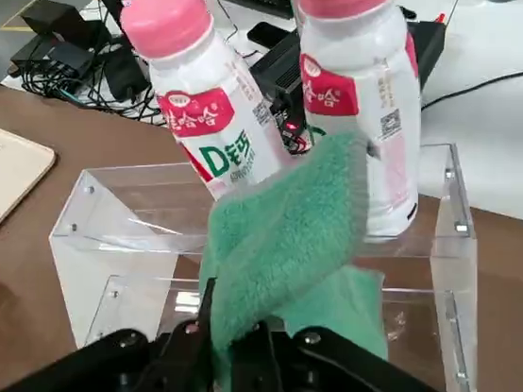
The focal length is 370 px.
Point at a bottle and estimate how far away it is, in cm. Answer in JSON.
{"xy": [358, 54], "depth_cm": 15.4}
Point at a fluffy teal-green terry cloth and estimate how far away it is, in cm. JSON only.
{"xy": [284, 236], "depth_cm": 11.6}
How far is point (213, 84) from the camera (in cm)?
18.1
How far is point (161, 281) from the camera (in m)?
0.494
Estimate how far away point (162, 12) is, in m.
0.161
